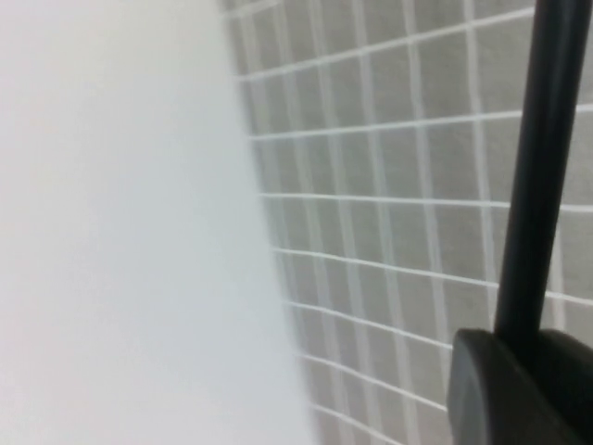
What's the depth to the spot at (164,83) (cm)? Roughly is fine. Write numbers in words.
Forty-one centimetres.

What's the depth to the spot at (154,170) (cm)? Roughly is fine. Write numbers in words.
Forty-one centimetres.

What's the depth to the spot at (238,289) (cm)? Roughly is fine. Write numbers in words.
Forty-six centimetres.

